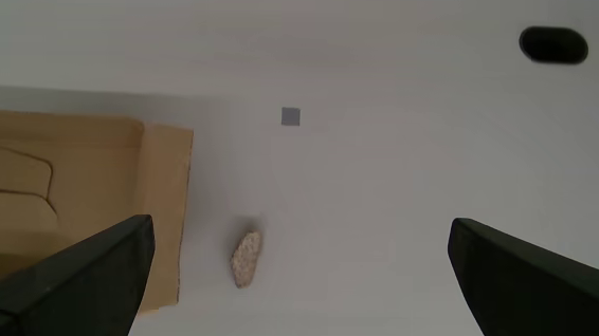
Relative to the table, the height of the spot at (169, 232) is 15 centimetres.
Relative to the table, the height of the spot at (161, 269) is 15 centimetres.
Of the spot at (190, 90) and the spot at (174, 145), the spot at (190, 90) is lower.
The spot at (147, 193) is 13 centimetres above the table.
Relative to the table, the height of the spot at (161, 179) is 14 centimetres.
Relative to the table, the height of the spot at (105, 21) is 0 centimetres.
